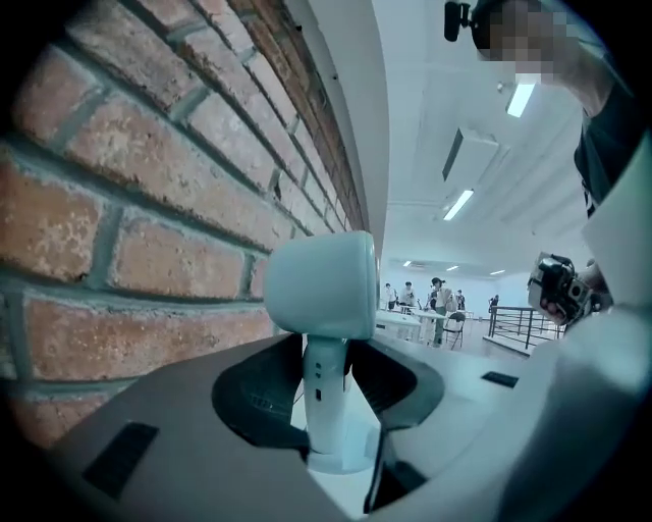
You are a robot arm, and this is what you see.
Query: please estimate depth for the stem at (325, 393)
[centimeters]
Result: 7.6 cm.
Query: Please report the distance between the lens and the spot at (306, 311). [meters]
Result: 0.075 m.
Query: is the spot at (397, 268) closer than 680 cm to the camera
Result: Yes.
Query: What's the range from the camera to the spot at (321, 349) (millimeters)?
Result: 81 mm.
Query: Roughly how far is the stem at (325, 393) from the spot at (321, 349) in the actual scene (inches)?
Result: 1.2 in.
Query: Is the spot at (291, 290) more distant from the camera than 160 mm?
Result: No.
